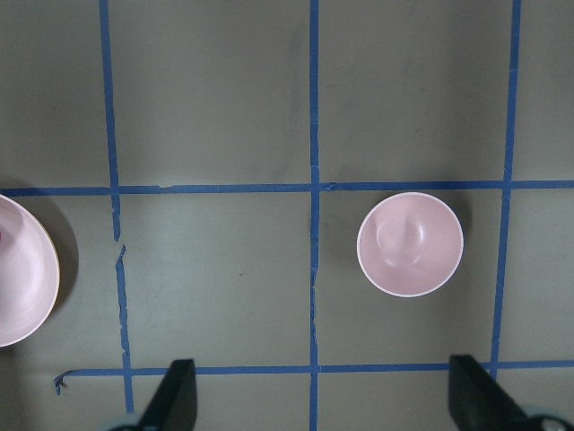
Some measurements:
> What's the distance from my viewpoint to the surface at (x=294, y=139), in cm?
The camera is 50.3 cm from the surface at (x=294, y=139).
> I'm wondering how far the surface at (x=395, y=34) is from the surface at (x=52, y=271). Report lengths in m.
That's roughly 0.498 m.
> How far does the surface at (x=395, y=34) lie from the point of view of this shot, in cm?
Its depth is about 48.6 cm.
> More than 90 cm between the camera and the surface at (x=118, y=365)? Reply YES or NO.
NO
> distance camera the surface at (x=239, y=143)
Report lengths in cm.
Roughly 50.2 cm from the viewpoint.
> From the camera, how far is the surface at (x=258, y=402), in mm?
It's roughly 553 mm from the lens.
